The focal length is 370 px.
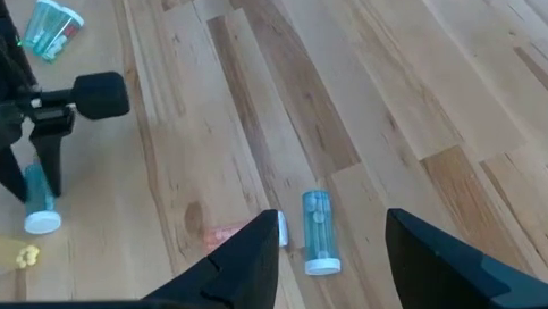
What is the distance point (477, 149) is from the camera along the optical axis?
0.298 metres

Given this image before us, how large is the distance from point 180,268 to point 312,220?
0.117 meters

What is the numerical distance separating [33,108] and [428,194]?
0.307m

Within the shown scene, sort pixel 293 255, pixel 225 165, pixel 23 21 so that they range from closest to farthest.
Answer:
pixel 293 255
pixel 225 165
pixel 23 21

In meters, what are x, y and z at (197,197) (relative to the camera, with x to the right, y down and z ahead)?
(-0.067, 0.038, 0.333)

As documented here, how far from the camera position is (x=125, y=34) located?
0.443m

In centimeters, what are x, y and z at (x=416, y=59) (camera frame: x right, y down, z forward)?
(14.0, -9.2, 34.9)

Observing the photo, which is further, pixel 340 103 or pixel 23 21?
pixel 23 21

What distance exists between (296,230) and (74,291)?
0.195m

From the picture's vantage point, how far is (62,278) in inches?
12.84

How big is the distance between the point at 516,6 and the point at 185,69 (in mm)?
347

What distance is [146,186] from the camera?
34.9 cm

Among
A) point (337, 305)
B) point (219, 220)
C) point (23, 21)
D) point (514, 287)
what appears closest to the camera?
point (514, 287)

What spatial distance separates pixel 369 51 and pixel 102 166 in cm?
28.5

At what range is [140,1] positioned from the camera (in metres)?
0.463

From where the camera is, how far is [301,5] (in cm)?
41.0

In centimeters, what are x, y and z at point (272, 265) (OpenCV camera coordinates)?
(0.0, 2.7, 9.0)

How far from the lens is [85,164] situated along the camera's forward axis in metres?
0.374

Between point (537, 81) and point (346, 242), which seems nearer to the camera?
point (346, 242)

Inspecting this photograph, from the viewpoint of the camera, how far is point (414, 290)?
0.272 feet

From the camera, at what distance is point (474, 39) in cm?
34.5

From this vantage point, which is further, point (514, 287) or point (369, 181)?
point (369, 181)

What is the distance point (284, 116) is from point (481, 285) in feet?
0.979
